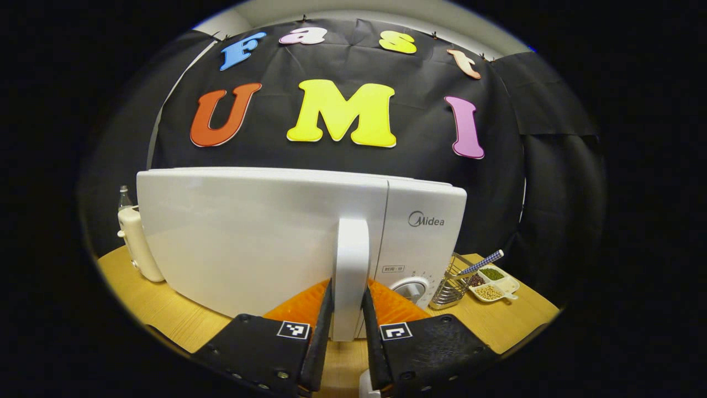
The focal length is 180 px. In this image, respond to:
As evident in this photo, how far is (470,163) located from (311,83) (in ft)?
2.363

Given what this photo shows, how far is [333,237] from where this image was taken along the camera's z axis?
0.119 m

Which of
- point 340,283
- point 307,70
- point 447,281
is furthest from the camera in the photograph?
point 307,70

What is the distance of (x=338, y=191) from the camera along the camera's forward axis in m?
0.114

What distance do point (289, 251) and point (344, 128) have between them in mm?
539

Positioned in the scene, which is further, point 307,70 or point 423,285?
point 307,70

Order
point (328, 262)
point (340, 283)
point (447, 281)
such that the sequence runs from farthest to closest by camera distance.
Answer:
1. point (447, 281)
2. point (328, 262)
3. point (340, 283)

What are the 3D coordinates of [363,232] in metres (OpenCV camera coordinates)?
(0.007, 0.022, 0.108)

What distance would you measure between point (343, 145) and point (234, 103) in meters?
0.489

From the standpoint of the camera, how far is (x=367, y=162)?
0.573 metres

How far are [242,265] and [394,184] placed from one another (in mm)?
143

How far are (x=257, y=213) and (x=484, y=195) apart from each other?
2.685 ft

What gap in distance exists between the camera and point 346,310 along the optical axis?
0.103 m

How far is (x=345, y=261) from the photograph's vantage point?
3.88 inches

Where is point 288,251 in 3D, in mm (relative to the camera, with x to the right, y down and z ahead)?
(-47, 42, 120)

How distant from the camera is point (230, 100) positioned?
464mm

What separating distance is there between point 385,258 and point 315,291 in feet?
0.190

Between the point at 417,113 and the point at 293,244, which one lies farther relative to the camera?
the point at 417,113

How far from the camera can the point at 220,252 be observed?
118 mm

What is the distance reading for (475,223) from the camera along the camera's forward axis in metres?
0.629

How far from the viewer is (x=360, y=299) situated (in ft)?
0.339

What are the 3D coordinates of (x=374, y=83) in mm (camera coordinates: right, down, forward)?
(86, -515, 535)

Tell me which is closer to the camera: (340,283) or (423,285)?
(340,283)
